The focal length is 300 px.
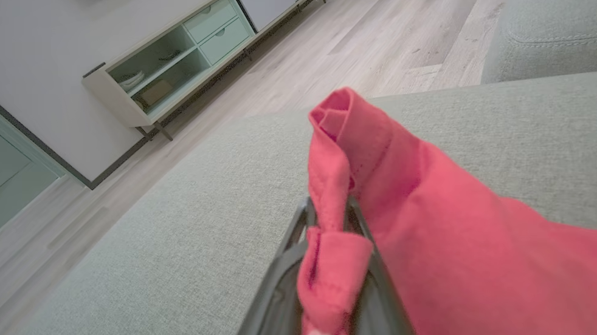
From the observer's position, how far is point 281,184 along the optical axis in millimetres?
278

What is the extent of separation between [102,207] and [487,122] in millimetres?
1845

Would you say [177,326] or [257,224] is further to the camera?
[257,224]

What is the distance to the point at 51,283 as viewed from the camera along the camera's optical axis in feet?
4.17

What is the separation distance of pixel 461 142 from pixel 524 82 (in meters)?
0.11

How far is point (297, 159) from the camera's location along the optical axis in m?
0.30

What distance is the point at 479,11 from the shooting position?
1.20m

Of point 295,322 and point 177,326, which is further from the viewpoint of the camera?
point 177,326

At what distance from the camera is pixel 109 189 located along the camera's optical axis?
5.823ft

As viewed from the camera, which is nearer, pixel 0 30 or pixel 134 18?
pixel 0 30

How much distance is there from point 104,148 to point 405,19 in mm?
1884

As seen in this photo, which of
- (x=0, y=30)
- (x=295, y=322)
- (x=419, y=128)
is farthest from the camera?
(x=0, y=30)

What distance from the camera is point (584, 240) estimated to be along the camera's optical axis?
10.5cm

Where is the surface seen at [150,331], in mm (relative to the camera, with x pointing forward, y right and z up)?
(225, -110, -123)

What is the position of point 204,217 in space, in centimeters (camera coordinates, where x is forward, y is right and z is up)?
(30.3, -9.2, -5.0)

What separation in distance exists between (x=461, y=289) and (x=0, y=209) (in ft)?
10.35

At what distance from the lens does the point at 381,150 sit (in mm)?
109

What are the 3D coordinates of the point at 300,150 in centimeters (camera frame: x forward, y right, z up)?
(31.5, 0.3, 1.7)

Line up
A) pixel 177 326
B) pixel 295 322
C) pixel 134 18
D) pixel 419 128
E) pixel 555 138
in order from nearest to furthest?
pixel 295 322 < pixel 555 138 < pixel 177 326 < pixel 419 128 < pixel 134 18

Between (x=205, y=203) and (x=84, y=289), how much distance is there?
0.543 ft

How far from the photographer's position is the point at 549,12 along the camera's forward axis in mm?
337

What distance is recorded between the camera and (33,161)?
2.36 meters

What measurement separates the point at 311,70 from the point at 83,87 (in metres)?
1.33
